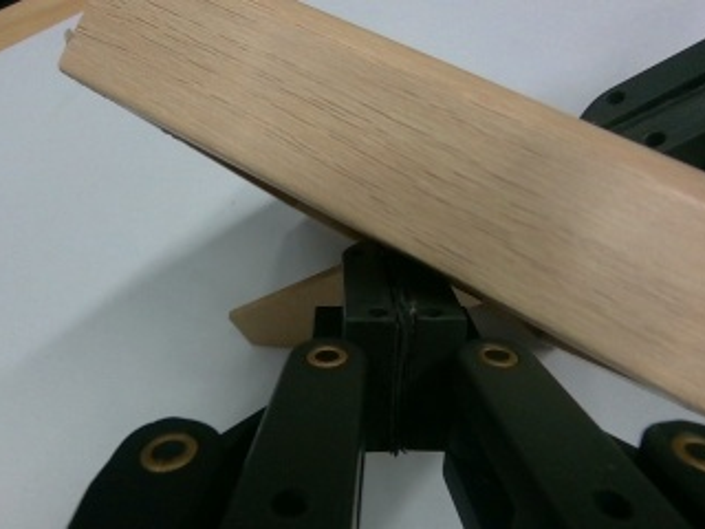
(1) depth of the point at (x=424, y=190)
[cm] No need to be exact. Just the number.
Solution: 7
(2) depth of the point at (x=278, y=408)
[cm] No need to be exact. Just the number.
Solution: 6
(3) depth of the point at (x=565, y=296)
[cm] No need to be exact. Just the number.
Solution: 8
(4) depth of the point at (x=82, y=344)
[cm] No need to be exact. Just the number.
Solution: 17
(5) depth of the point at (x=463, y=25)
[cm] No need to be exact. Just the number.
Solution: 30
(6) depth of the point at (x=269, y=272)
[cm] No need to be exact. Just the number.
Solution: 19
